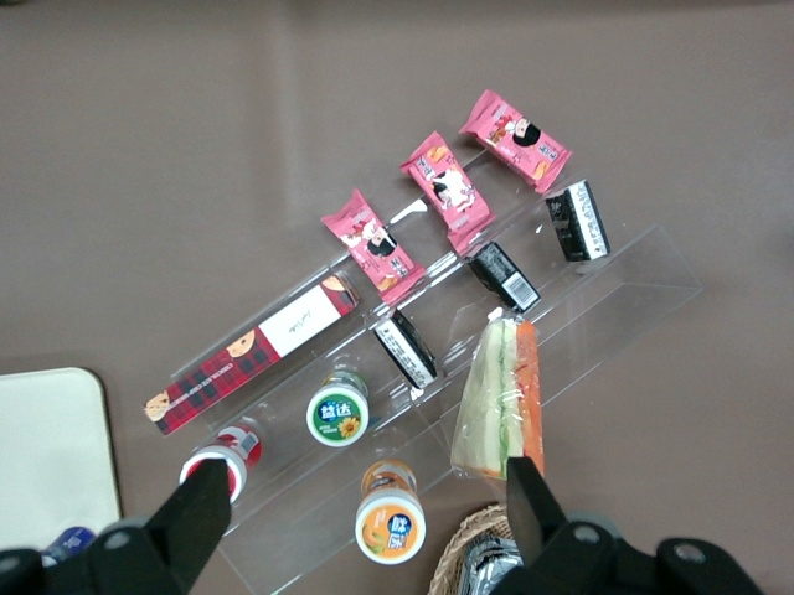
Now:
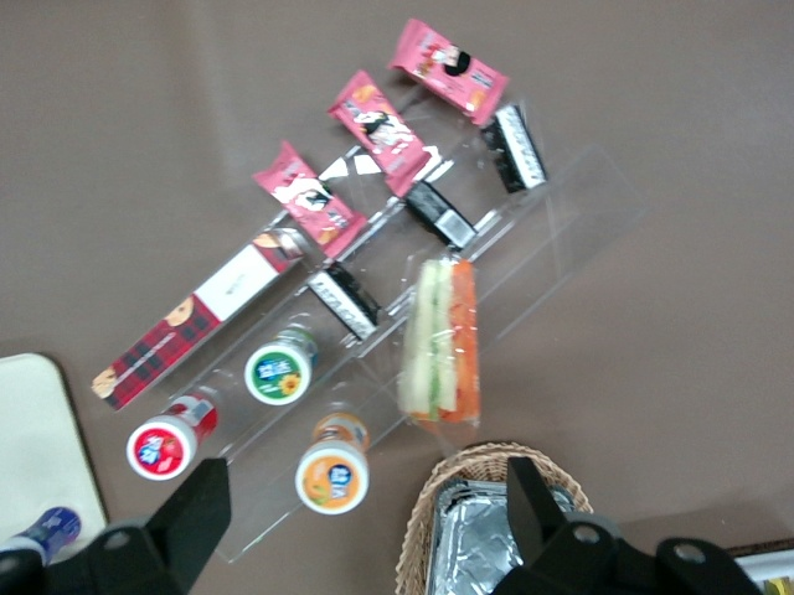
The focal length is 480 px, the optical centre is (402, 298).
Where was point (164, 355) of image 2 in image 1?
[220, 384]
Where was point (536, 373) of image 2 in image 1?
[571, 435]
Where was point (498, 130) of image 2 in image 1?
[568, 203]
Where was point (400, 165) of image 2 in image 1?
[464, 223]
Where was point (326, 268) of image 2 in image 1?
[391, 316]
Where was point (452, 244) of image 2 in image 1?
[516, 306]
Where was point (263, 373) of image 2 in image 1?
[325, 414]
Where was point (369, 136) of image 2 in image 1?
[437, 194]
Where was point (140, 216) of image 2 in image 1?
[203, 244]
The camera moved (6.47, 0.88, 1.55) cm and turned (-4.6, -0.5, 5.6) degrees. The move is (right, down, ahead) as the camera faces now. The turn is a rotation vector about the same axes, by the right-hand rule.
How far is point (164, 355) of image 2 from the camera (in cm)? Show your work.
Match in image 1: (220, 384)
Lens distortion: small
With the camera's turn undone = (220, 384) rotated by (4.6, 0.5, -5.6) degrees = (234, 361)
Shift in x = 234 - 164 = 70 px
Pixels from centre = 234 - 402 = -168 px
Depth = (focal length × move right - pixels from centre × move ahead) / shift = (480 × 6.47 - (-168) × 1.55) / 70 = (3105.6 - (-260.4)) / 70 = 3366 / 70 = 48.1 cm
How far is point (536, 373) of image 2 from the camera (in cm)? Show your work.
Match in image 1: (571, 435)
Lens distortion: small
With the camera's turn undone = (571, 435) rotated by (4.6, 0.5, -5.6) degrees = (583, 378)
Shift in x = 583 - 536 = 47 px
Pixels from centre = 583 - 402 = 181 px
Depth = (focal length × move right - pixels from centre × move ahead) / shift = (480 × 6.47 - 181 × 1.55) / 47 = (3105.6 - 280.55) / 47 = 2825.05 / 47 = 60.1 cm
